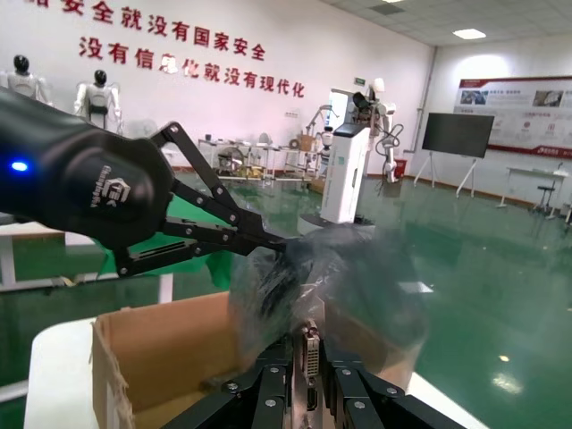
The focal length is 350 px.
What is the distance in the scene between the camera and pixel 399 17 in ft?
21.76

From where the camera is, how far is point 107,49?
534.3 centimetres

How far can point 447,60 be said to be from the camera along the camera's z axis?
277.54 inches

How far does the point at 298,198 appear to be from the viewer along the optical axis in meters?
5.52

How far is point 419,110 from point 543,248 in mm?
4418

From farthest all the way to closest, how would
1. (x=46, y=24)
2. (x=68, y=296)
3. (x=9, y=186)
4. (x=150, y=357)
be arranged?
(x=46, y=24), (x=68, y=296), (x=150, y=357), (x=9, y=186)

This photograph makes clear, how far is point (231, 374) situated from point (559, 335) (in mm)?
2613

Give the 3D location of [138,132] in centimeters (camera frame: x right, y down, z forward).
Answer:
(-248.3, -140.3, 581.6)

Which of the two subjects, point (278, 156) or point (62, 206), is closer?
point (62, 206)

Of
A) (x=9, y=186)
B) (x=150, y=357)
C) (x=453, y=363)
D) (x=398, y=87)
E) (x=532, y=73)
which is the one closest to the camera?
(x=9, y=186)

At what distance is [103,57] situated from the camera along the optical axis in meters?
5.34

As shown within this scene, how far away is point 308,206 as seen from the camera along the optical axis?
506.1 cm

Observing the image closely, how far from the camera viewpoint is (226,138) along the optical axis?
21.103 feet

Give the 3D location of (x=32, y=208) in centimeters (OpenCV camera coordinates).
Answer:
(-15.2, -0.5, 20.6)

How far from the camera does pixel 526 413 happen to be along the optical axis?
5.191 ft

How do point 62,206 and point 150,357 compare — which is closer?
point 62,206

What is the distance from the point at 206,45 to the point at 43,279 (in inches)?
199.71

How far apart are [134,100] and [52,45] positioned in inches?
49.87

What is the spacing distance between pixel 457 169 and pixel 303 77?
351.1 cm

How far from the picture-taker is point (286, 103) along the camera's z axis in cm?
670.2

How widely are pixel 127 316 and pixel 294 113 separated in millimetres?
6714

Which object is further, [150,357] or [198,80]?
[198,80]

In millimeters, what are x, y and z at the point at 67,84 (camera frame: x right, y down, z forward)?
(-3301, -1983, 5189)
